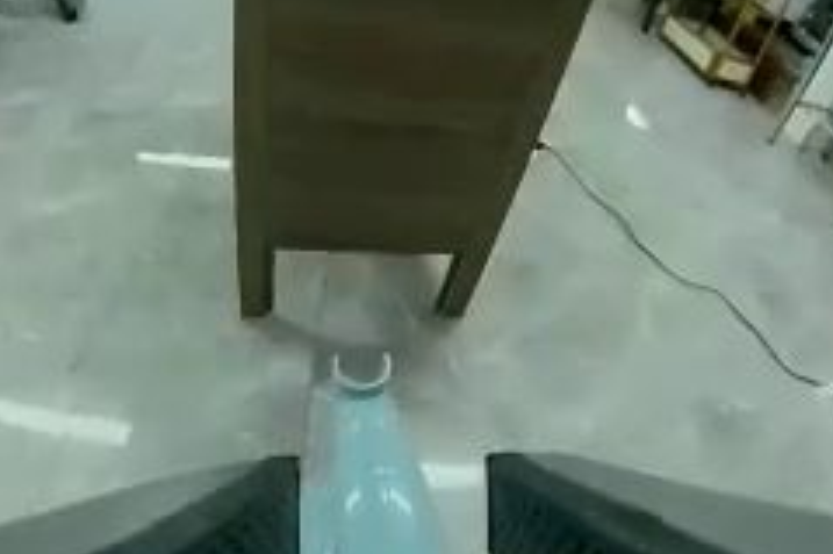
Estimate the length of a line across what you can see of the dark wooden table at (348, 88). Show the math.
Real span ~ 46.0 cm
Edge pixels: (232, 86), (556, 92)
Span in the image = sqrt((556 - 232)**2 + (92 - 86)**2) = 324 px
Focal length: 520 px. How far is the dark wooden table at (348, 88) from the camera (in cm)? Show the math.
Depth = focal length * real span / span in the image = 520 * 46.0 / 324 = 73.8 cm
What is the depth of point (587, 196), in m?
1.52
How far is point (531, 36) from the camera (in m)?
0.68
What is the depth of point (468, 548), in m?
0.74
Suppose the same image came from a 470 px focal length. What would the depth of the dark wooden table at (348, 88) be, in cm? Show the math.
Depth = focal length * real span / span in the image = 470 * 46.0 / 324 = 66.7 cm
